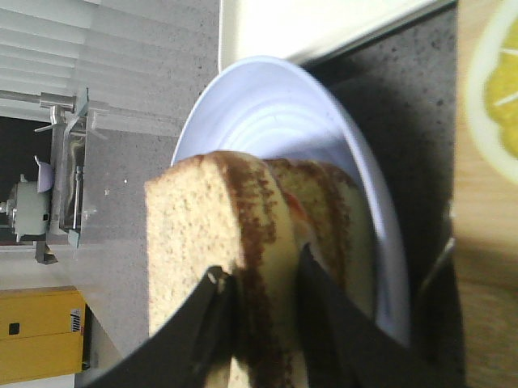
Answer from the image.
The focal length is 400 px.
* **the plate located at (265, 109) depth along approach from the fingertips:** 4 inches
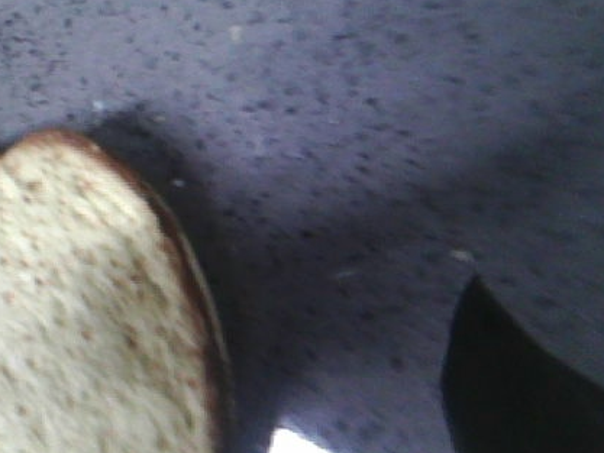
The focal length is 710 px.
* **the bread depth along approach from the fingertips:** 2 inches
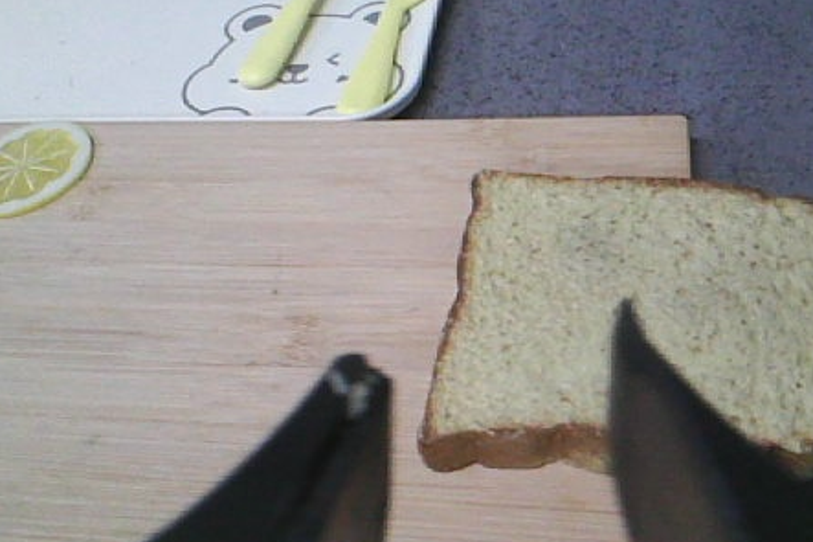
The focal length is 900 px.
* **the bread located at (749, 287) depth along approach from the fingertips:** 7 inches
